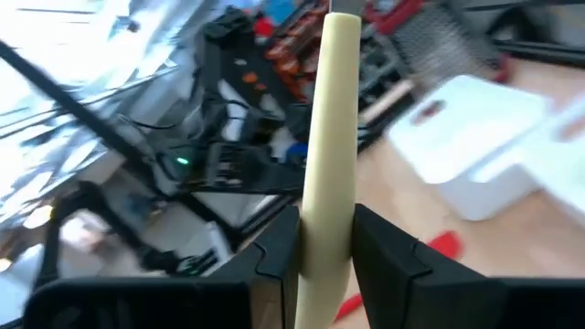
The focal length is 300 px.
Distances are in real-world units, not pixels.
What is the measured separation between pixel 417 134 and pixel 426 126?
0.76 inches

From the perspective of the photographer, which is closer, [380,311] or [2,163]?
[380,311]

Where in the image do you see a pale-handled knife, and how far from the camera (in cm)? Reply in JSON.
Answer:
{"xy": [331, 137], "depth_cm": 9.7}

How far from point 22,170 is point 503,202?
456.6 cm

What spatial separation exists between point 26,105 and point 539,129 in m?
4.407

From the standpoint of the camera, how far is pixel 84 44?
320.4 centimetres

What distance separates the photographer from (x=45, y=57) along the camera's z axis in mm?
3082

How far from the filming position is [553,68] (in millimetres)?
430

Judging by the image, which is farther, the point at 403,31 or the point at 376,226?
the point at 403,31

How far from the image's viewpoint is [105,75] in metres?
3.369

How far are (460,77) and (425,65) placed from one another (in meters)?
0.086

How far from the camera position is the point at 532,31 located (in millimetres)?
535

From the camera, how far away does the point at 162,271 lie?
0.860m

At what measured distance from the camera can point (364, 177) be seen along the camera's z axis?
0.604 metres

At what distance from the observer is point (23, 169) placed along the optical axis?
340.0 centimetres

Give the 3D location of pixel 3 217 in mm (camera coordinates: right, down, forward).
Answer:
(-3317, 578, 3346)

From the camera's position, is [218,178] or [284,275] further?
[218,178]

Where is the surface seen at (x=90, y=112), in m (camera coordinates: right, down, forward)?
(-0.458, -0.120, 0.659)
